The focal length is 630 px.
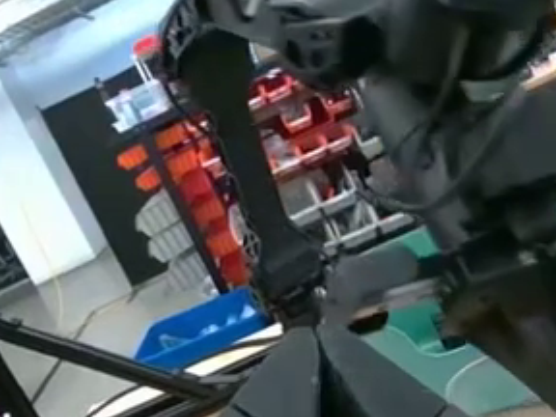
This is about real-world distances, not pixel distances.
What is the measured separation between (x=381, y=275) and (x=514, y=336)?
7.1 centimetres

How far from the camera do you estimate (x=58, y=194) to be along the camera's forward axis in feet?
16.111

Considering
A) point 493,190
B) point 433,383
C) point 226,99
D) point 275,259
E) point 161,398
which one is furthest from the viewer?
point 161,398

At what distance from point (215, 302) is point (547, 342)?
8.065 feet

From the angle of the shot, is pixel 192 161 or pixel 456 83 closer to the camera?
pixel 456 83

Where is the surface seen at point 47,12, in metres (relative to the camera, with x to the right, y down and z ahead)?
(-1.708, -1.441, 4.602)

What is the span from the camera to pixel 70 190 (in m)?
4.895

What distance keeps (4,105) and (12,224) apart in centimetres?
93.6

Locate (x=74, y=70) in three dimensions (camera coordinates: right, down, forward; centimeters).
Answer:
(-158.8, -106.7, 483.7)

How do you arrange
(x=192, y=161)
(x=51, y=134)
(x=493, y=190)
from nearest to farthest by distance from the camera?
(x=493, y=190), (x=192, y=161), (x=51, y=134)

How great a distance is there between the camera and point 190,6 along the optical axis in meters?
0.514

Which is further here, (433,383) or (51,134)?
(51,134)

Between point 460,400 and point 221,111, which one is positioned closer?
point 460,400

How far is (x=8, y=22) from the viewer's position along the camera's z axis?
4.523 metres

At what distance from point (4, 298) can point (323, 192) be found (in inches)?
138.73

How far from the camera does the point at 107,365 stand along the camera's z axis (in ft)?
2.345

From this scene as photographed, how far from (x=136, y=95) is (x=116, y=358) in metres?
2.327

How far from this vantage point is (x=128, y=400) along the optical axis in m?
0.826

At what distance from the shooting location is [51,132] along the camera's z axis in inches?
183.52

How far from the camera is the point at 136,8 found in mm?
4842

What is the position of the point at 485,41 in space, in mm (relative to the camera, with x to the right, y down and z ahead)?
(90, -72, 279)

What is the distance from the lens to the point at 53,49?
4803mm
